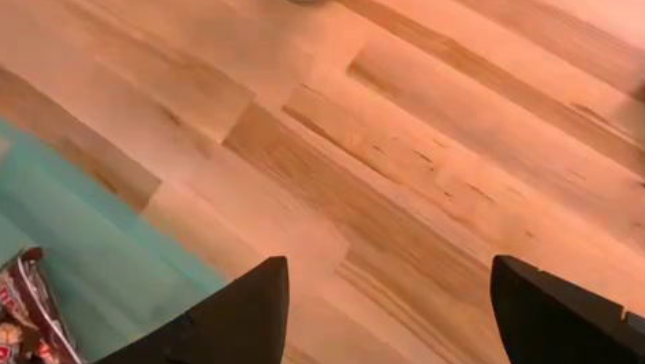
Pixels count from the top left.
If you measured straight from point <41, 185> to point <463, 334> with a ruler, what would you get?
1. 0.089 m
2. 0.167 m
3. 0.317 m
-> 3.
Is it the case that point <41, 185> lies farther from the camera than point <459, 214>?
1. No
2. Yes
-> 2.
How far apart, point to point, are point <37, 271> and point <325, 218>?
1. 0.385 m
2. 0.196 m
-> 2.
